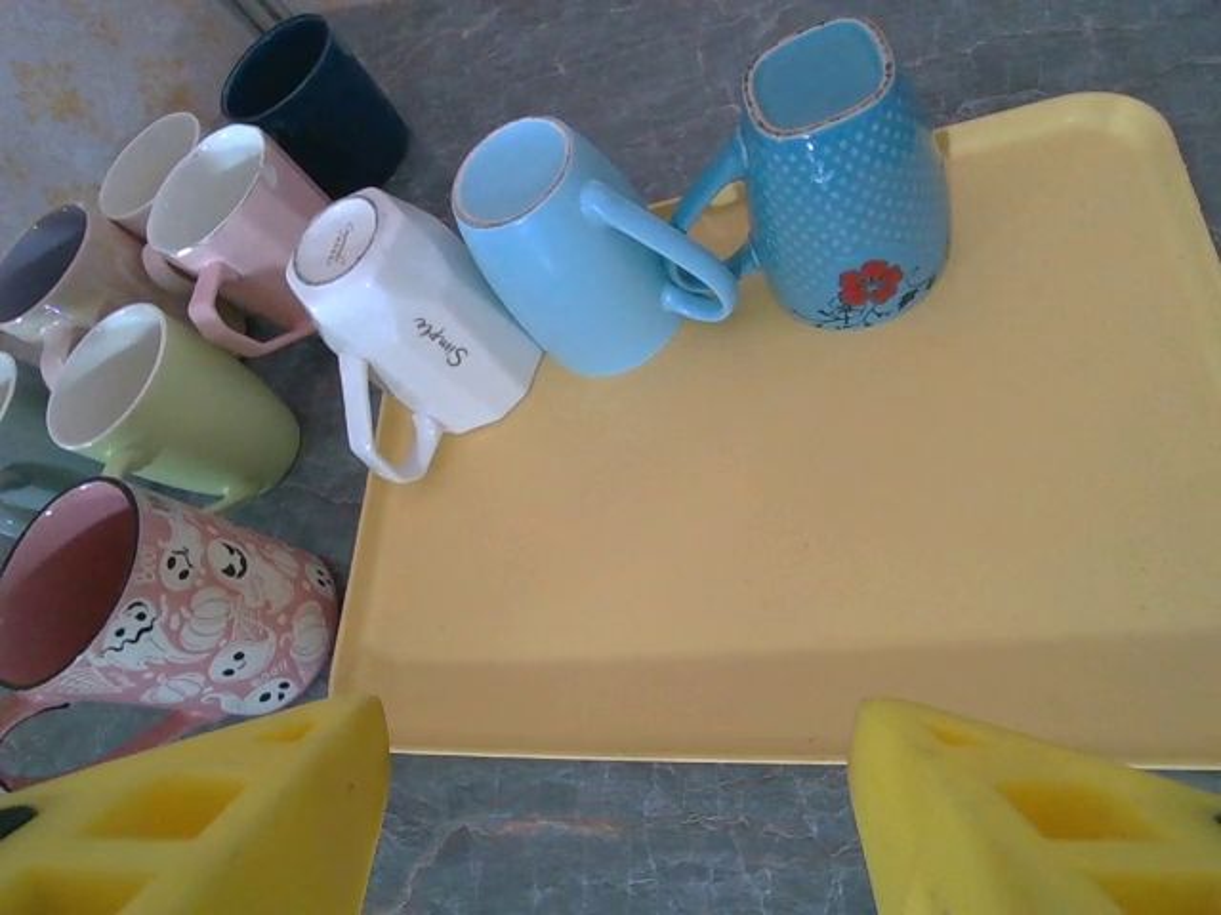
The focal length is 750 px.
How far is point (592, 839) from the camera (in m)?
0.288
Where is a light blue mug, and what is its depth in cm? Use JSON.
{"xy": [563, 258], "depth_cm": 30.4}
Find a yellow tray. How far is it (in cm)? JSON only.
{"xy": [802, 534], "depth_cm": 30.1}
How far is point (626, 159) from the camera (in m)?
0.433
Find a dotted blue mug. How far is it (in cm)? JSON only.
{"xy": [840, 182], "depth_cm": 26.1}
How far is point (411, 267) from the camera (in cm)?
31.3
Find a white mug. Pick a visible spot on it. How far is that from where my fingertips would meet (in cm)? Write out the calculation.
Where the fingertips would meet: at (621, 731), depth ≈ 9.3 cm
White mug: at (411, 315), depth ≈ 31.9 cm
Forward = object depth − fingertip depth = 31.9 − 9.3 = 22.6 cm
Right of the fingertips ≈ -8.9 cm
Down from the fingertips ≈ -9.3 cm
Straight-line distance = √(forward² + right² + down²) = √(22.6² + (-8.9)² + (-9.3)²) = 26.0 cm
